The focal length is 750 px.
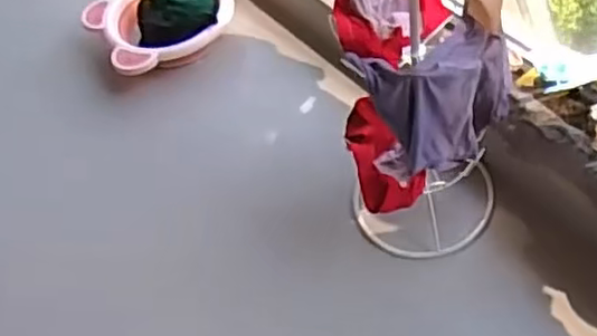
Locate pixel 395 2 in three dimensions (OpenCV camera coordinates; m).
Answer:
(0.166, -0.283, 1.260)

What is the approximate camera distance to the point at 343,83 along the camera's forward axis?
1.723m

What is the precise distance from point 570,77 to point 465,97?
23.1 cm

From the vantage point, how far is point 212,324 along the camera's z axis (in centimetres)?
182.0

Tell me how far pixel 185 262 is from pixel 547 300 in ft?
2.934

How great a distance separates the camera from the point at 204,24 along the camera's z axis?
1818mm

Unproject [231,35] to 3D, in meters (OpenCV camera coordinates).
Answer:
(-0.149, -0.315, 1.818)

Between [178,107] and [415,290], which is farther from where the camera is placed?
[178,107]

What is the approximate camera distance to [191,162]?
1811 mm

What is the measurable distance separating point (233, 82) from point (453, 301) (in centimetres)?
74.0

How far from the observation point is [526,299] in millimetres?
1359

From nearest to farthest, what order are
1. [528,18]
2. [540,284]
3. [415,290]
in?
[540,284] → [415,290] → [528,18]

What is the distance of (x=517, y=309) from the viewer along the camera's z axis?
1.366m

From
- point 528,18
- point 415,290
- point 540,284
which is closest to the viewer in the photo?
point 540,284

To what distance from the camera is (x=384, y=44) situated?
47.66 inches

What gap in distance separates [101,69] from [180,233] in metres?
0.426

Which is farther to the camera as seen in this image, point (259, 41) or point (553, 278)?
point (259, 41)

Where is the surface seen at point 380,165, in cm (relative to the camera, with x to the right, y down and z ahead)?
(15.7, -0.4, 140.1)

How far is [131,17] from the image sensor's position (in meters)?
1.856

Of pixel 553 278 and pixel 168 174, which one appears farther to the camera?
pixel 168 174

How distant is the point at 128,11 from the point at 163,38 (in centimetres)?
11.4

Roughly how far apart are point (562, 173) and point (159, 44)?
100.8cm

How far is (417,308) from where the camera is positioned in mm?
1494
